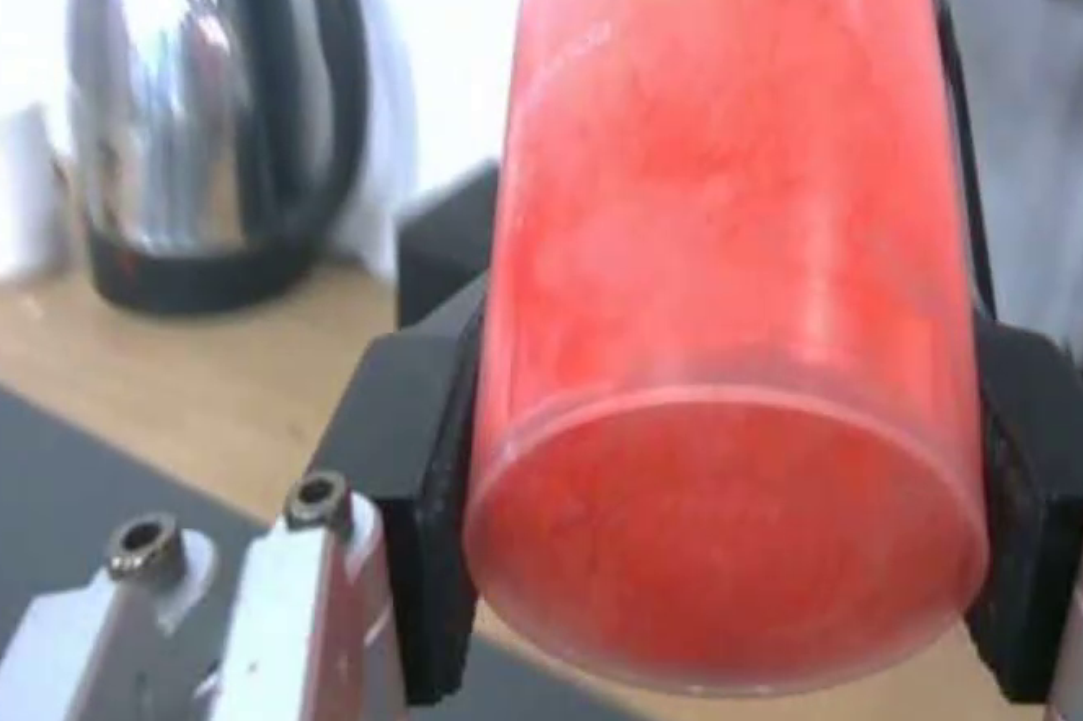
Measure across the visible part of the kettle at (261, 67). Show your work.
Physical span: about 18.8 cm
Edges: (69, 74), (366, 64)
Apparent span = sqrt((366 - 69)^2 + (74 - 64)^2) = 297 px
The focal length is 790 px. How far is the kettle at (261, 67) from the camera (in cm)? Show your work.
Distance = focal length * physical span / apparent span = 790 * 18.8 / 297 = 50.0 cm
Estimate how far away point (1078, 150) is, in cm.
231.9
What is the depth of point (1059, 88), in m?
2.301
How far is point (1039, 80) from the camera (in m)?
2.316
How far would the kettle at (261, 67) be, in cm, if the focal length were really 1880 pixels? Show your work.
Distance = focal length * physical span / apparent span = 1880 * 18.8 / 297 = 119.0 cm
